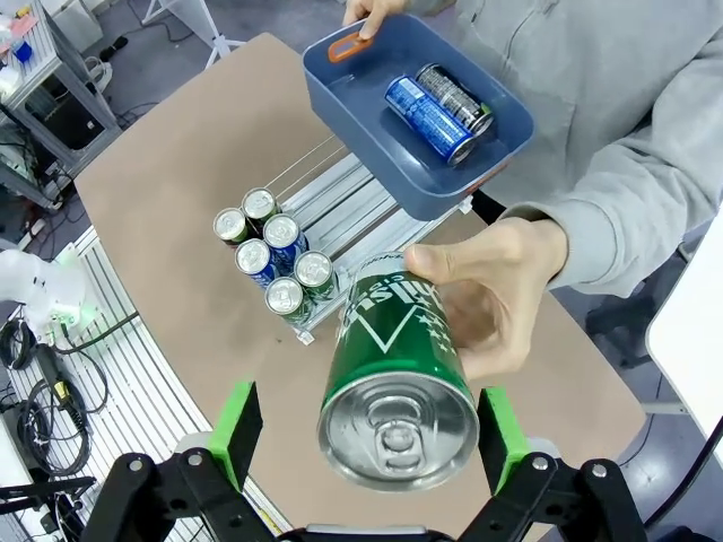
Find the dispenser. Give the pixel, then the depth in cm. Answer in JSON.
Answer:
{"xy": [340, 208], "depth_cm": 71.6}

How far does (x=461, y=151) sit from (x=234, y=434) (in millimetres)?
462

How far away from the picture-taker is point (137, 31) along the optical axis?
2050 mm

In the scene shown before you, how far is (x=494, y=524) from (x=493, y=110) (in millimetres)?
525

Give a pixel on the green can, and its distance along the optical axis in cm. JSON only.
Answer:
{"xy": [395, 361], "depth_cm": 13.7}

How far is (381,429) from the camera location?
13.8 centimetres

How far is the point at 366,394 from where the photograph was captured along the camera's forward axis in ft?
0.447

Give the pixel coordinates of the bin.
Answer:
(475, 169)

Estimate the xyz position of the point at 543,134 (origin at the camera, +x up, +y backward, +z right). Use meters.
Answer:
(0.207, -0.509, 0.259)

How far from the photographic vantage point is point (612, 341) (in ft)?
4.980

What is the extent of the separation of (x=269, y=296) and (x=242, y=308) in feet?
0.545

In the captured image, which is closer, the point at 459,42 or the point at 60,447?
the point at 459,42

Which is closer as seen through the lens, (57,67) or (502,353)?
(502,353)

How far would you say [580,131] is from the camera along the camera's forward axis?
464 mm

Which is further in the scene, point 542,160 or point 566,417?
point 566,417

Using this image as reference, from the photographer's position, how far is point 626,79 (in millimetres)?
361

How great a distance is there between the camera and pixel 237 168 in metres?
0.755

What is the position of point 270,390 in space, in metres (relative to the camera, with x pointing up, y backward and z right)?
(-0.181, -0.652, -0.150)

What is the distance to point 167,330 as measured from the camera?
0.684 metres

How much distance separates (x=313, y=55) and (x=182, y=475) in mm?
534
